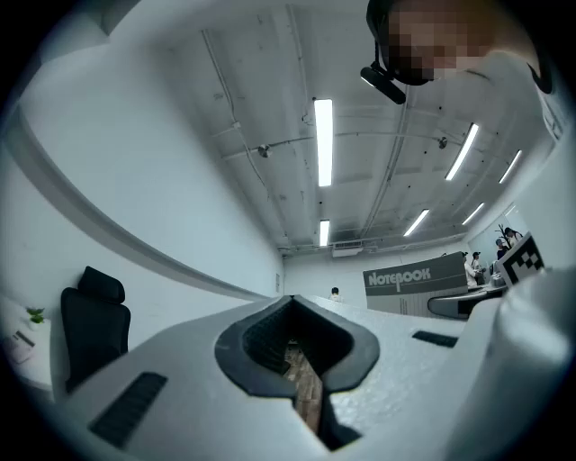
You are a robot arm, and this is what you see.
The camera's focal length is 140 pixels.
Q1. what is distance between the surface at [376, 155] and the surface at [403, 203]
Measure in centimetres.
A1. Somewhere around 227.1 cm.

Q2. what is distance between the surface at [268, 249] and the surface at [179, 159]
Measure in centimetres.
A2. Somewhere around 292.9 cm.

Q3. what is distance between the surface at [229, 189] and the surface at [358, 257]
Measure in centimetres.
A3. Somewhere around 470.9 cm.

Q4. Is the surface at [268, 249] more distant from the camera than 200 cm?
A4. Yes.

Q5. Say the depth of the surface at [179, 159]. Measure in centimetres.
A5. It's 108.3 cm away.

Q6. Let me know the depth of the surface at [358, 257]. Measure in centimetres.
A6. That's 465.8 cm.

